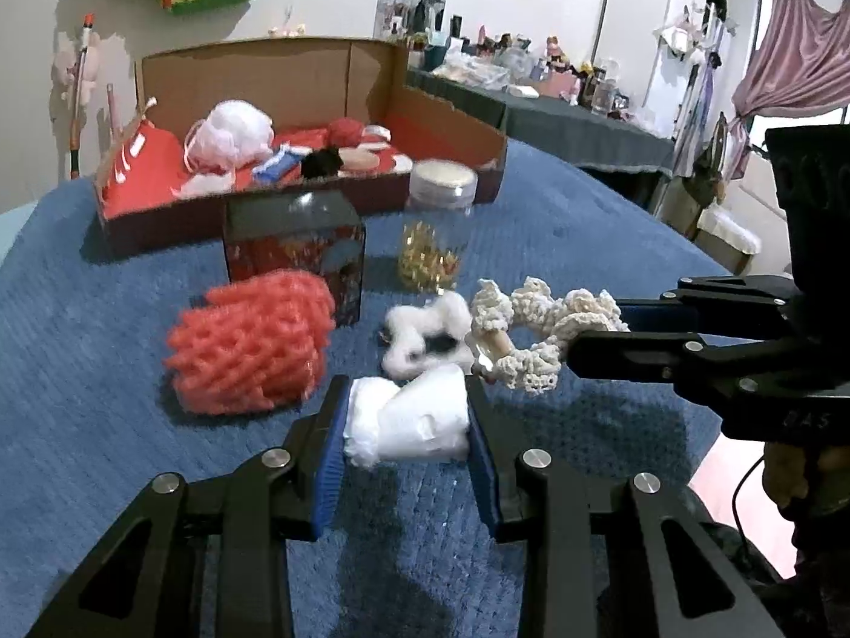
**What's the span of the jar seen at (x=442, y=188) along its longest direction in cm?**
In the real world, the longest dimension of the jar seen at (x=442, y=188) is about 8 centimetres.

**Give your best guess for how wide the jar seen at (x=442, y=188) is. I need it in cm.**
To grasp the jar seen at (x=442, y=188), the gripper must open about 4 centimetres.

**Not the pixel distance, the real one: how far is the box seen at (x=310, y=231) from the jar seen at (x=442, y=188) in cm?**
The 3D distance between the box seen at (x=310, y=231) and the jar seen at (x=442, y=188) comes to 8 centimetres.

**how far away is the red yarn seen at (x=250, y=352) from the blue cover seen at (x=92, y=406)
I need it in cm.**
The real-world distance between the blue cover seen at (x=92, y=406) and the red yarn seen at (x=250, y=352) is approximately 10 centimetres.

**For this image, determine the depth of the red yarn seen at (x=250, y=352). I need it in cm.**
The range from the camera to the red yarn seen at (x=250, y=352) is 14 centimetres.

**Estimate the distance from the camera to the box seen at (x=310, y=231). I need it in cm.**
Measured from the camera, the box seen at (x=310, y=231) is 16 centimetres away.

